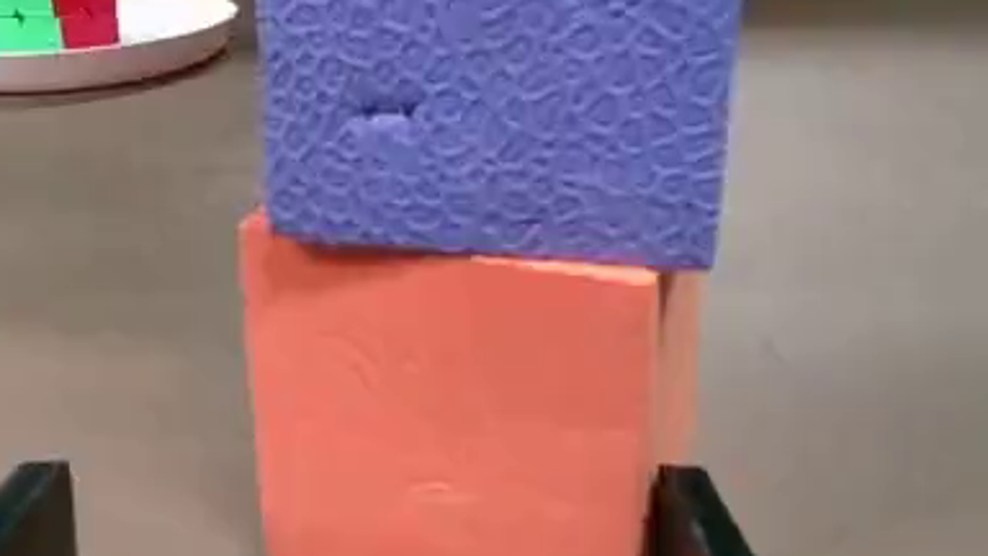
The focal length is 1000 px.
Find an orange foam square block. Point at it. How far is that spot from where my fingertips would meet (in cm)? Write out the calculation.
Where the fingertips would meet: pixel (371, 480), depth: about 15.6 cm
Orange foam square block: pixel (466, 418), depth: about 14.2 cm
Ahead = object depth - fingertip depth = 14.2 - 15.6 = -1.4 cm
Right of the fingertips: about 1.4 cm
Down from the fingertips: about -1.3 cm
Total distance = sqrt(ahead^2 + right^2 + down^2) = sqrt((-1.4)^2 + 1.4^2 + (-1.3)^2) = 2.4 cm
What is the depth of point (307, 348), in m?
0.146
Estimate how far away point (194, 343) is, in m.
0.241
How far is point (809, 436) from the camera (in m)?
0.200
